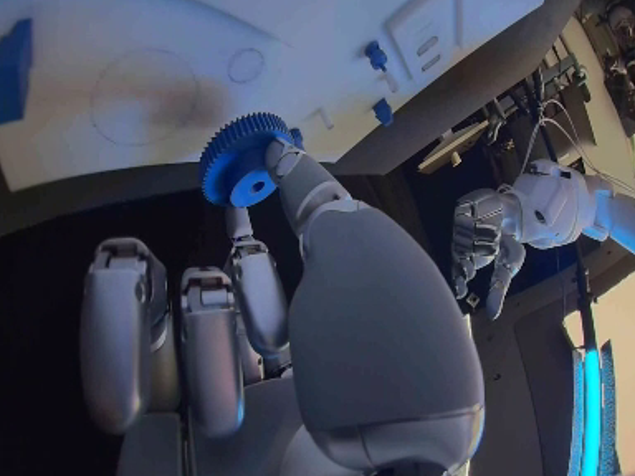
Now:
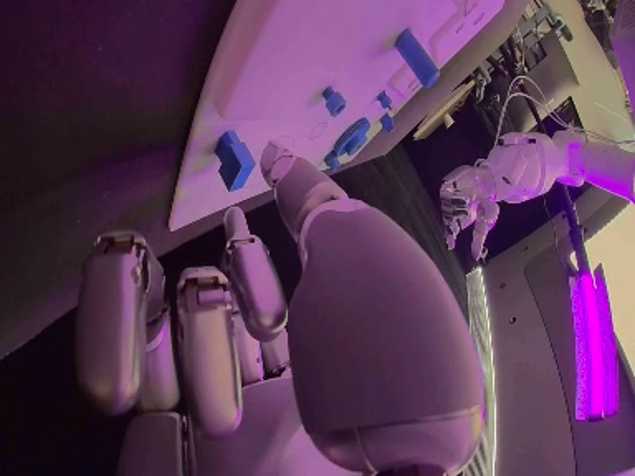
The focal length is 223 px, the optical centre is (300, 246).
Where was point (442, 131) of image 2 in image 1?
[448, 170]
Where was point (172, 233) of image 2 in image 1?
[30, 196]
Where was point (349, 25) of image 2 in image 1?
out of view
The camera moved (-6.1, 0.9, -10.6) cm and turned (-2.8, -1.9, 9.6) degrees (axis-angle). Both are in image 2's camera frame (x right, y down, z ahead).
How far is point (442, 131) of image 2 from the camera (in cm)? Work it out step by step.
In image 1: (448, 170)
Lens distortion: too large to triangulate
Estimated depth ≈ 205.7 cm
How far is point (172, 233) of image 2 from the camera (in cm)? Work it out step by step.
In image 1: (30, 196)
Lens distortion: too large to triangulate
Estimated depth ≈ 19.2 cm
